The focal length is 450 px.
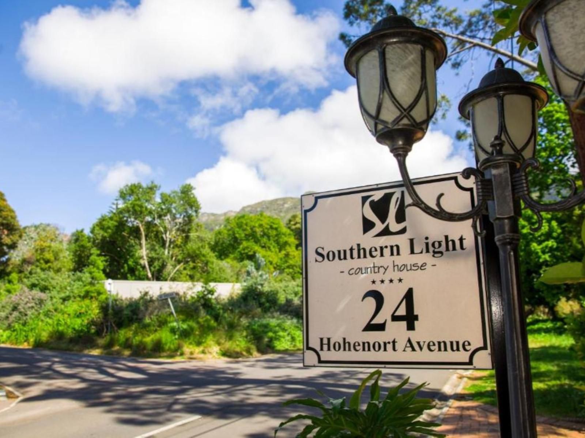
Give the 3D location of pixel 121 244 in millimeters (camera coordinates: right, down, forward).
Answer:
(-15629, 2285, 41094)

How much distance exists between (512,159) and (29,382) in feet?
40.1

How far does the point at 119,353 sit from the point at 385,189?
17766 millimetres

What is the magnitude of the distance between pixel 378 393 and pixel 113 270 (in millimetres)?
43948

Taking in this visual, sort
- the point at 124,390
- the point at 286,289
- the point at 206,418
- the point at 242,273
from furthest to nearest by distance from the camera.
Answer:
the point at 242,273, the point at 286,289, the point at 124,390, the point at 206,418

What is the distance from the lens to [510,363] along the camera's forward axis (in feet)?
4.91

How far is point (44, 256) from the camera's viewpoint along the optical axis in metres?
35.6

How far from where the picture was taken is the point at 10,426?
6.97 m

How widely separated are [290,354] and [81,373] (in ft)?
28.0

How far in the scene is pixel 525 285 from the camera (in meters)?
22.7

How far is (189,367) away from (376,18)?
11069 millimetres

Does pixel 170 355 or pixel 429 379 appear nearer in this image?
pixel 429 379

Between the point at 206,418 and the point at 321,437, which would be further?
the point at 206,418

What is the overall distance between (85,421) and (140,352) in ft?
34.9

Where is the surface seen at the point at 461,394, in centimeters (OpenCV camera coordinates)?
(318, 331, 848)

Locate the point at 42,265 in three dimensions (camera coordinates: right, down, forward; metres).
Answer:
(-19.44, 3.65, 35.03)

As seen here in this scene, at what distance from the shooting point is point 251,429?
6.43 metres

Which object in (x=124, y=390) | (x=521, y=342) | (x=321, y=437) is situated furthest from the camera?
(x=124, y=390)

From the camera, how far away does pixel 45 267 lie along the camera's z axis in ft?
115

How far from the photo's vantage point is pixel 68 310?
71.3 ft

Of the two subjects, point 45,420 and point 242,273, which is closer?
point 45,420

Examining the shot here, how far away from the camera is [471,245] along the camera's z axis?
184cm

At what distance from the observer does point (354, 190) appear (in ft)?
6.89
